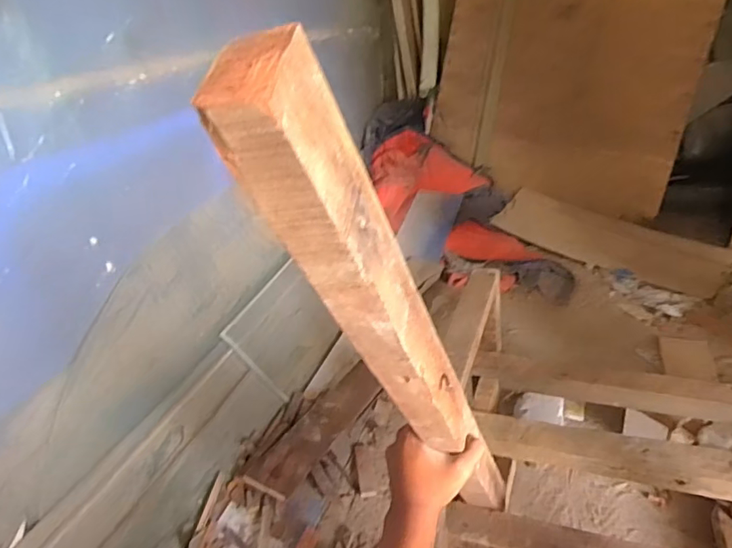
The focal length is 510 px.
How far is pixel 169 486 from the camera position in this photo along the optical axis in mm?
1140

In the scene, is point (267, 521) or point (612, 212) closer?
point (267, 521)

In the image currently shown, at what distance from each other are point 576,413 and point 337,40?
1.782 m

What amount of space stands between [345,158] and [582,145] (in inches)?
91.04

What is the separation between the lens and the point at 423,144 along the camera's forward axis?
7.916ft

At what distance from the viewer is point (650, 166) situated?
2.145 metres

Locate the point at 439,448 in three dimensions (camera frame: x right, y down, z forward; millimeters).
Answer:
(77, 185, 544)

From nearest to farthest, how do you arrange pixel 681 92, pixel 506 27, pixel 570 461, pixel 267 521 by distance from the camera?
pixel 570 461 → pixel 267 521 → pixel 681 92 → pixel 506 27

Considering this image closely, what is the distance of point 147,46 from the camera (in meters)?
1.199

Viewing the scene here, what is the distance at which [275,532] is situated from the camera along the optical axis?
1.105 m

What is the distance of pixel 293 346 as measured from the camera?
158.8cm

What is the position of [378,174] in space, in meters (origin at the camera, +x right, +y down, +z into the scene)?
(0.059, -0.479, 2.476)

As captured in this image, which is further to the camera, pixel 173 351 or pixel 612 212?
pixel 612 212

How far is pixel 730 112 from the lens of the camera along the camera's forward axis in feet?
6.543

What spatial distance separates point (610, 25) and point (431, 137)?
872mm

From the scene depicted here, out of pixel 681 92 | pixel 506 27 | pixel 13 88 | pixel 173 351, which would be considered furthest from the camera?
pixel 506 27

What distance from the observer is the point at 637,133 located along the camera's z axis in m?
2.166

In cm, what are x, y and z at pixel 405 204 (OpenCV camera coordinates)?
(17.3, -30.9, 227.3)

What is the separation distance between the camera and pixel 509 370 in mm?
997

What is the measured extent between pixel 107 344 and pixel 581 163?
205.9 cm

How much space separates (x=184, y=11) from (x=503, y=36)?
1586 mm

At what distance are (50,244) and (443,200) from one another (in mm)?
1668

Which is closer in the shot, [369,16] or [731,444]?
[731,444]
